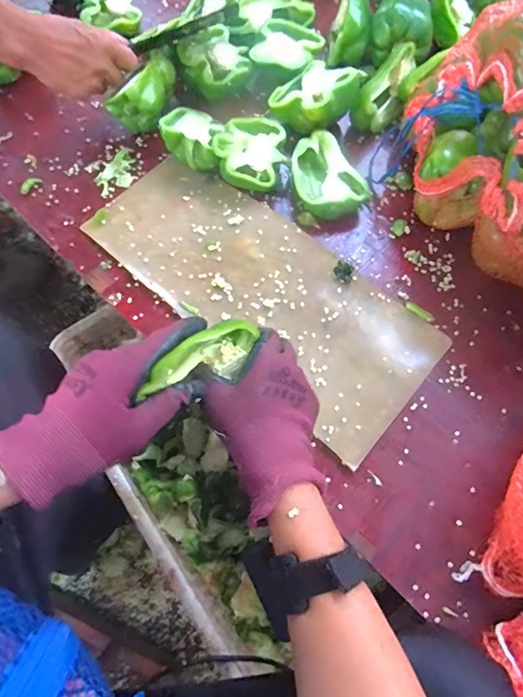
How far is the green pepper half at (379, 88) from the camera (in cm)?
59.6
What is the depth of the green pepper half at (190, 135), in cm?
57.3
